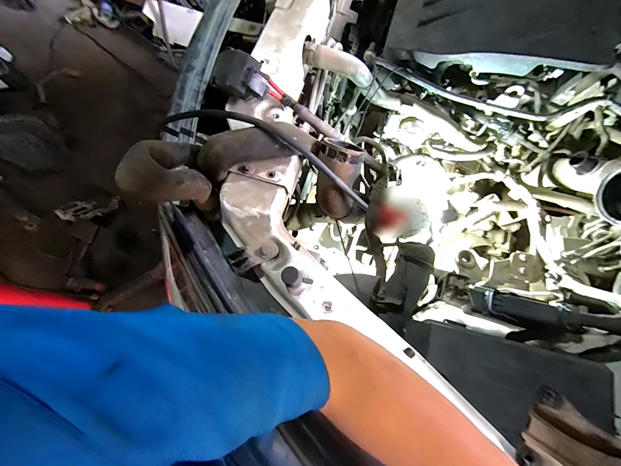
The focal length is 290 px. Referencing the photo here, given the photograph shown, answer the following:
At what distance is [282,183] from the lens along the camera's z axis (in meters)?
0.405

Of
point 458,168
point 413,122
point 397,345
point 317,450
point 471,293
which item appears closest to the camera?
point 317,450

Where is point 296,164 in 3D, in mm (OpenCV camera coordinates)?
(-21, -102, 428)

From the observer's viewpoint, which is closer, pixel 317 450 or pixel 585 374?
pixel 317 450

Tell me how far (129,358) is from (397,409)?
0.572 feet

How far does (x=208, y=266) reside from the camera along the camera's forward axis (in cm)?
35.8

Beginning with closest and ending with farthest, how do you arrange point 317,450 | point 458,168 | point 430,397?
point 430,397, point 317,450, point 458,168

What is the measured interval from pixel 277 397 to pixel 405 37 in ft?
2.433

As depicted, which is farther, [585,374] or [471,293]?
[471,293]

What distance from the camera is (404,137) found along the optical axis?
2.404 ft

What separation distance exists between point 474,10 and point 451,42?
85 millimetres

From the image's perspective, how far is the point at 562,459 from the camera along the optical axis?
28.2 centimetres

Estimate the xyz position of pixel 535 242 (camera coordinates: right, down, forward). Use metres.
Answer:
(0.466, 0.020, 0.593)

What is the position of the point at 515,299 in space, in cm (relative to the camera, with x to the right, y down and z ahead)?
(27.9, 9.0, 38.9)

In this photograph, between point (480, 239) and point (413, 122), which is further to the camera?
point (480, 239)

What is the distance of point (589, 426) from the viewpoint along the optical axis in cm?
27.8

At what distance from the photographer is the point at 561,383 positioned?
1.068 ft

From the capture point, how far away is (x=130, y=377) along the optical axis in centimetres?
12.9

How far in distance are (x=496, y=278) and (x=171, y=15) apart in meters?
2.493

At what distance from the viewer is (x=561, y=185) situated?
645 millimetres

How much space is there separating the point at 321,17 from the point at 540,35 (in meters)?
0.395

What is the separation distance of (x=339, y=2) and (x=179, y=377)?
855mm

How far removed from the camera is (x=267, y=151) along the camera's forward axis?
39.4 centimetres
